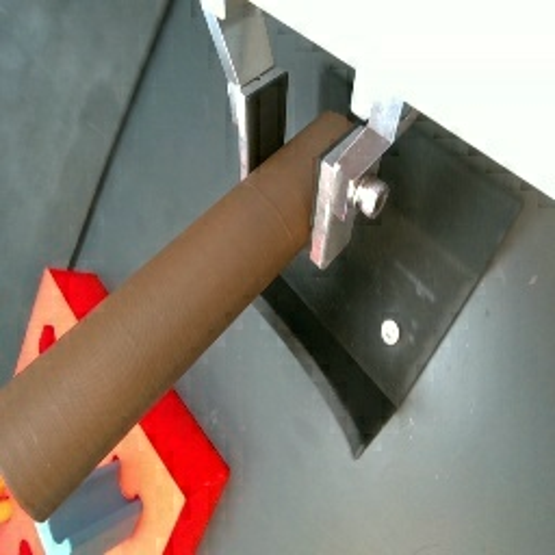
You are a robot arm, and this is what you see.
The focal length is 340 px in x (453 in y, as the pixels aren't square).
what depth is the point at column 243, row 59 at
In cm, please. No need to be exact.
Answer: 14 cm
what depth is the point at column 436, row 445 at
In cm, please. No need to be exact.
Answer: 19 cm
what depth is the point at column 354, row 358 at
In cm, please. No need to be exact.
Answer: 21 cm
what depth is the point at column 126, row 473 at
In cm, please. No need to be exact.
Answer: 25 cm
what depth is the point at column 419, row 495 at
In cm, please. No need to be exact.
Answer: 19 cm
